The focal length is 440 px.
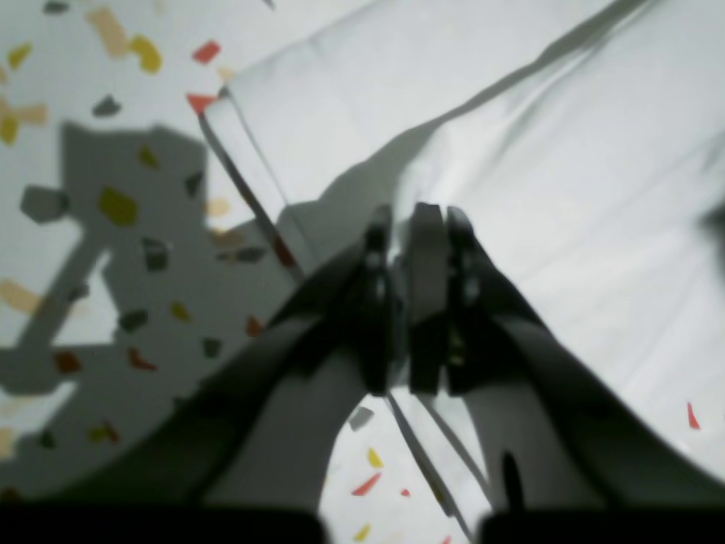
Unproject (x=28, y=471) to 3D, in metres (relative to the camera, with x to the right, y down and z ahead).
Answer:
(-0.124, 0.074, 0.180)

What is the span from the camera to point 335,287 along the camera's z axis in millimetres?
92

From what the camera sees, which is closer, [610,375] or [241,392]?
[241,392]

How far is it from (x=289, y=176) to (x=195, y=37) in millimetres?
59

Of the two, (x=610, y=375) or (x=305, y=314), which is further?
(x=610, y=375)

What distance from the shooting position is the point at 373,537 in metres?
0.185

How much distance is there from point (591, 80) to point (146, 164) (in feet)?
0.566

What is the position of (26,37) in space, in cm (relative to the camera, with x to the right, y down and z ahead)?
(-11.6, -8.1, 16.6)

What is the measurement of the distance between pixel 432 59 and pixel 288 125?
6.1 centimetres

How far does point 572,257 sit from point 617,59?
8.2 centimetres

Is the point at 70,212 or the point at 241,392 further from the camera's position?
the point at 70,212

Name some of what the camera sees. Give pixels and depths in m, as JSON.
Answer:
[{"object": "speckled desk", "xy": [9, 53], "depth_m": 0.167}, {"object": "T-shirt", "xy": [619, 160], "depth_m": 0.169}]

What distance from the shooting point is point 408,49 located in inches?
6.59

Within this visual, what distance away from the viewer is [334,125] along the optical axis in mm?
170

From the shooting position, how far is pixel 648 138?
0.555ft

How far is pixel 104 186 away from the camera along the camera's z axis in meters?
0.172

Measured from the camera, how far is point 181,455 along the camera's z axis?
0.188 ft

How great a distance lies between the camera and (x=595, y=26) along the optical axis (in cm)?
16.6
